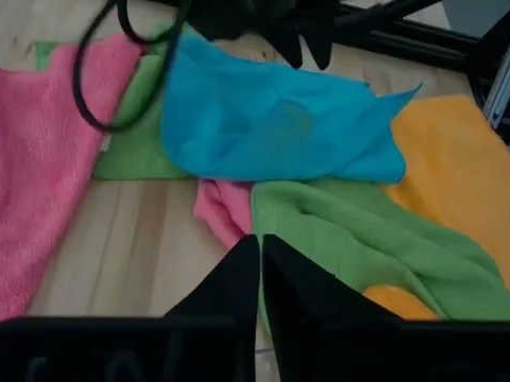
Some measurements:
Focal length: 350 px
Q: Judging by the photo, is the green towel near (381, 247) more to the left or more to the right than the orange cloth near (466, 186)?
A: left
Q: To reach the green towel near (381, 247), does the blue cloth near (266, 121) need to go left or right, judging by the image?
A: right
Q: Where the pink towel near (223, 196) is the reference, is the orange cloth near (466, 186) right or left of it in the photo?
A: right
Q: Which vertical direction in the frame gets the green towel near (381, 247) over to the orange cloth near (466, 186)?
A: up
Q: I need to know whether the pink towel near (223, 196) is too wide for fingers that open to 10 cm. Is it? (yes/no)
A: No.
